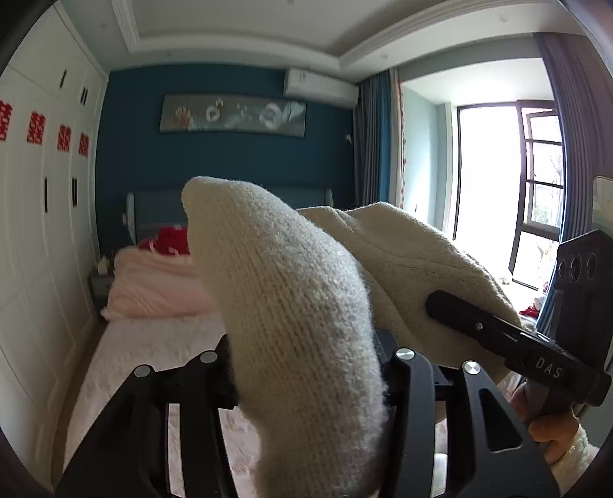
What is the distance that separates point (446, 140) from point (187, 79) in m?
2.813

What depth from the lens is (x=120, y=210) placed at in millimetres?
1606

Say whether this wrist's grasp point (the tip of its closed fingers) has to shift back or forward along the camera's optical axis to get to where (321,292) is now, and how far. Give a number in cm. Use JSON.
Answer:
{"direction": "back", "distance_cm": 5.3}

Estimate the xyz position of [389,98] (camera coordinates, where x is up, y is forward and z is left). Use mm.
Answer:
(1518, 1909, -850)

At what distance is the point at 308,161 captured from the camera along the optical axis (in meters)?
2.319

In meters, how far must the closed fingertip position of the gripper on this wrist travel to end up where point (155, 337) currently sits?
1.002

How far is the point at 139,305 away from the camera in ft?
3.022

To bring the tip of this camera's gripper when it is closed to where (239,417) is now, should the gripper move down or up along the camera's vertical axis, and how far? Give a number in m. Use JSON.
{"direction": "down", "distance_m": 0.433}

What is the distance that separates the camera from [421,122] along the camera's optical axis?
2.062 m

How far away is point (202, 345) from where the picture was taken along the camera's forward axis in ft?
2.703

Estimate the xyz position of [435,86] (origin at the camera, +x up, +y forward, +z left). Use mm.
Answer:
(1647, 1684, -1320)

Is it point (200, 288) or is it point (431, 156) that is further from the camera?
point (431, 156)

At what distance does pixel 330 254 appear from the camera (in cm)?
9.1

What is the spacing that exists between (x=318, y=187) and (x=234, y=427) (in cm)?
227.5

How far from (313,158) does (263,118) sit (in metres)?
0.676

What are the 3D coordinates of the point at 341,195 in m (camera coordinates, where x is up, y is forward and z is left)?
(0.604, 2.558, -0.398)

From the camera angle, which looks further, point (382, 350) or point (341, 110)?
point (341, 110)

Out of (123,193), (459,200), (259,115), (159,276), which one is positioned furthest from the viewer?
(459,200)

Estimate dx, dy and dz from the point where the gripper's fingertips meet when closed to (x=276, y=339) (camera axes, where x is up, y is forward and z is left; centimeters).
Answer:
(0.7, -6.1, 0.9)

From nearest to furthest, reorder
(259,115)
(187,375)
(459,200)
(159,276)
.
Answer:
(187,375), (159,276), (259,115), (459,200)

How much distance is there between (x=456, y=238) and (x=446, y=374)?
2.906 meters

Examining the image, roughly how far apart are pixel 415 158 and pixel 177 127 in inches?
92.33

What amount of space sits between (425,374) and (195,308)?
1176mm

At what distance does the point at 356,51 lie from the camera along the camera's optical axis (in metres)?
1.565

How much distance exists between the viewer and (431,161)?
7.334 ft

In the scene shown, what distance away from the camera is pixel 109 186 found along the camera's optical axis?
4.957ft

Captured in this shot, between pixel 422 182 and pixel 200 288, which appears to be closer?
pixel 200 288
